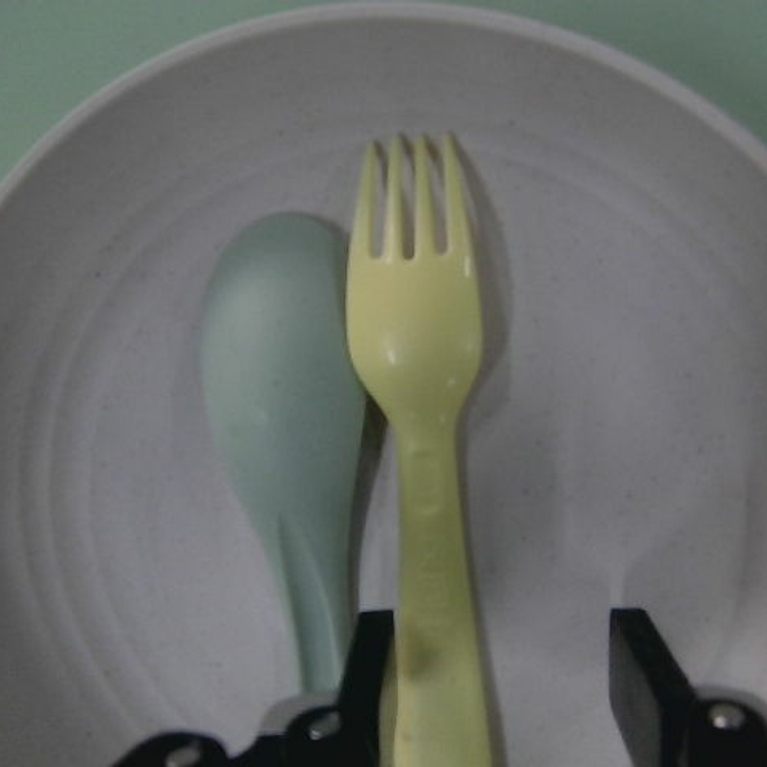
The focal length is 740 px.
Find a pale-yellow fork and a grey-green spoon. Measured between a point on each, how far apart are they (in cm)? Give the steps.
Pale-yellow fork: pixel (421, 366), depth ≈ 14.2 cm
Grey-green spoon: pixel (275, 400), depth ≈ 14.2 cm
Difference in the image plane ≈ 2.9 cm
Depth difference = 14.2 − 14.2 = 0.0 cm
Distance = √(difference in the image plane² + depth difference²) = √(2.9² + 0.0²) = 2.9 cm
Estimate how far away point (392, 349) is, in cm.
14.1
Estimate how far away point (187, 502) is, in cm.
16.6
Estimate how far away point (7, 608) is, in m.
0.161
